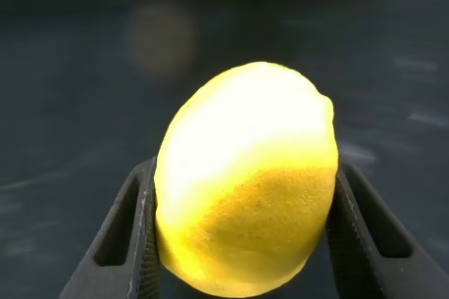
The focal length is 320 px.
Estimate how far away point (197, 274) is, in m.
0.092
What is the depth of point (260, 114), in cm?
8.0
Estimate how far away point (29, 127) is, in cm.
16.5
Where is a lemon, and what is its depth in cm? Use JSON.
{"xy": [247, 158], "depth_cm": 7.8}
